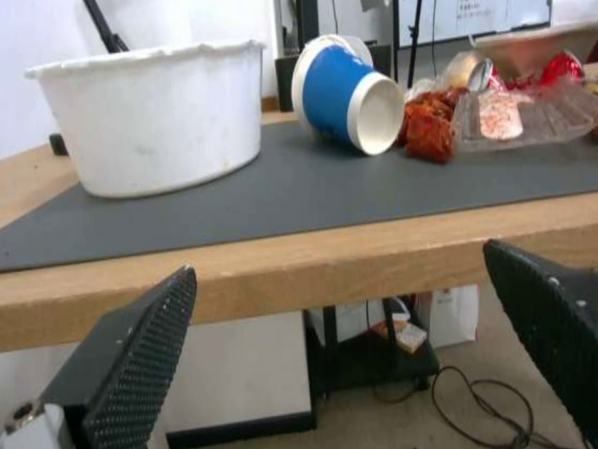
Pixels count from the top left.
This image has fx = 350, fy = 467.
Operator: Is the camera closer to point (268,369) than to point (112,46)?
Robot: no
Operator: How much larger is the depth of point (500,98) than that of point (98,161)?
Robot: roughly 5.9 centimetres
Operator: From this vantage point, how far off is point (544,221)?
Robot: roughly 18.8 centimetres
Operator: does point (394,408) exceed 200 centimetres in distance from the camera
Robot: no
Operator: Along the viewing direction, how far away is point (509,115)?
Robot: roughly 32.3 centimetres
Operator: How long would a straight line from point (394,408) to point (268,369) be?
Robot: roughly 41.0 centimetres
